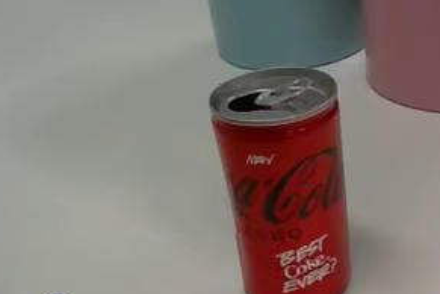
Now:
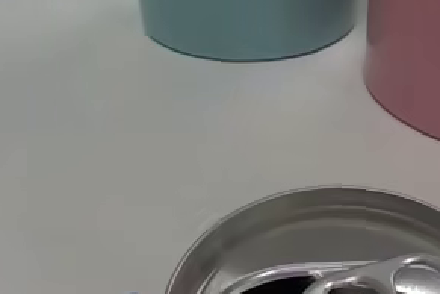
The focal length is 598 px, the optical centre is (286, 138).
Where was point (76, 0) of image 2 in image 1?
[172, 41]
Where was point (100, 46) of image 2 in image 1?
[189, 68]
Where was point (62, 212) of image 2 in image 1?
[169, 154]
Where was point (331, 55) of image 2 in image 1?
[347, 64]
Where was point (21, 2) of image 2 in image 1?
[135, 45]
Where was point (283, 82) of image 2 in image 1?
hidden
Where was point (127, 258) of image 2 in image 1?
[207, 173]
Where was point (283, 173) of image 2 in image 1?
hidden
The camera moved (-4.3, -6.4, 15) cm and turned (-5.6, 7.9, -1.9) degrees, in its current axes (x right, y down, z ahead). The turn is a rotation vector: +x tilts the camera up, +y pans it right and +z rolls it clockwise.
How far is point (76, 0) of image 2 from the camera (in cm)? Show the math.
Match in image 1: (172, 41)
Lens distortion: small
Without the rotation = (172, 41) rotated by (5.6, -7.9, 1.9) degrees = (85, -30)
Disparity in y = -30 - 0 = -30 px
Pixels from centre = -30 - 138 = -168 px
Depth = (focal length * move down - pixels from centre * move ahead) / disparity = (598 * (-6.4) - (-168) * 15) / (-30) = (-3827.2 - (-2520)) / (-30) = -1307.2 / (-30) = 43.6 cm
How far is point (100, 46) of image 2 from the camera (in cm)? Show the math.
Match in image 1: (189, 68)
Lens distortion: small
Without the rotation = (189, 68) rotated by (5.6, -7.9, 1.9) degrees = (103, 0)
Disparity in y = 0 - 46 = -46 px
Pixels from centre = 0 - 138 = -138 px
Depth = (focal length * move down - pixels from centre * move ahead) / disparity = (598 * (-6.4) - (-138) * 15) / (-46) = (-3827.2 - (-2070)) / (-46) = -1757.2 / (-46) = 38.2 cm
